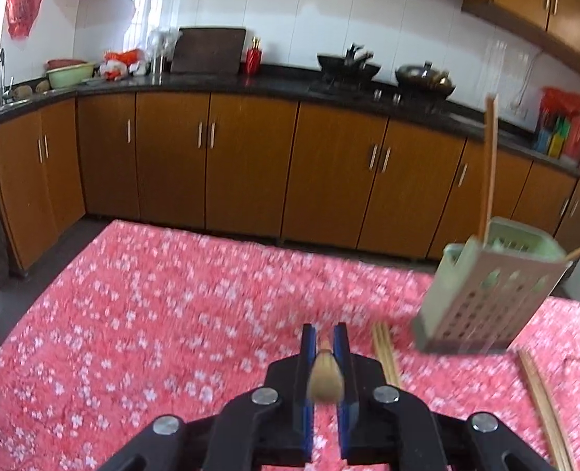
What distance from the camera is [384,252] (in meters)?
1.578

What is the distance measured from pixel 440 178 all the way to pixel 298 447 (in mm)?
1497

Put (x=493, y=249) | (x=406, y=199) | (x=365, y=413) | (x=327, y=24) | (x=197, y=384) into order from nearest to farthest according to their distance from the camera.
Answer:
(x=365, y=413) < (x=493, y=249) < (x=197, y=384) < (x=406, y=199) < (x=327, y=24)

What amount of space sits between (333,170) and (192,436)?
138.3 centimetres

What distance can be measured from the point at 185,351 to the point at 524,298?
34.4 cm

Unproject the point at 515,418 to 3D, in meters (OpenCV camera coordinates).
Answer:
(0.226, 0.186, 0.225)

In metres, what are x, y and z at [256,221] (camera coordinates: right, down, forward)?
(-0.161, -0.066, 1.552)

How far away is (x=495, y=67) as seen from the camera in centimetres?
150.2

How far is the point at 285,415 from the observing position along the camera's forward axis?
0.234 ft

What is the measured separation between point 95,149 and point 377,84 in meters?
1.505

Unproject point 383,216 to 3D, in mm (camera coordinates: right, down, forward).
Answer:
(443, -95, 1481)

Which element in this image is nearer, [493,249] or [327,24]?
[493,249]

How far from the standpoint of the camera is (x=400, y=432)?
0.194 feet

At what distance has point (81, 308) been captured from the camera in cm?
29.6

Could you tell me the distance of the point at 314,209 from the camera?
4.902 feet

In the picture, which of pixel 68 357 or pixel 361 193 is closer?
pixel 68 357

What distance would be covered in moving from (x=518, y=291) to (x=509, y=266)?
0.043m

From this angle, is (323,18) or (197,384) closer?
(197,384)

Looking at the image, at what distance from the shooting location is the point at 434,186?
54.11 inches

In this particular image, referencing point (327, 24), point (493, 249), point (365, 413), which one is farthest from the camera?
point (327, 24)

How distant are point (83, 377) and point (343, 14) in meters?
1.940

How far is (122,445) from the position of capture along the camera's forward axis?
0.184m

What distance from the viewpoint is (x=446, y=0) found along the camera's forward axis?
1.352m
